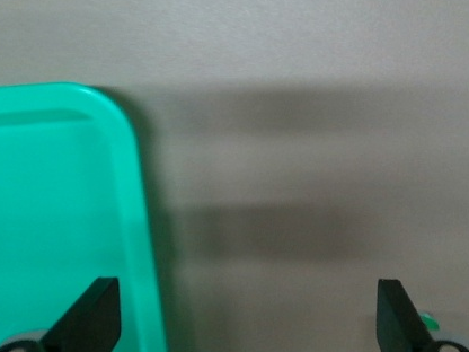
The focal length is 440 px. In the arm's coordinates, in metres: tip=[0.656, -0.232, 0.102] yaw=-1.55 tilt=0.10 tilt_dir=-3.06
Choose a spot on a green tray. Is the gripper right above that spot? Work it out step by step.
Green tray: at (29, 208)
Going straight down, the gripper lands at: (259, 188)
Error right in the picture ≈ -0.146 m
Error up in the picture ≈ -0.010 m
Picture right, in the arm's axes = (cos(yaw), sin(yaw)) = (cos(-1.55), sin(-1.55)) = (0.021, -1.000)
Picture up, in the arm's axes = (-sin(yaw), cos(yaw)) = (1.000, 0.021)
Move = error right · picture right + error up · picture up = -0.146 · (0.021, -1.000) + (-0.010) · (1.000, 0.021) = (-0.013, 0.146) m
Goal = tip + move = (0.656, -0.232) + (-0.013, 0.146) = (0.643, -0.086) m
Length of the move = √((-0.013)² + 0.146²) = 0.147 m
Lined up (within 0.02 m)? 0.147 ≥ 0.02, so no
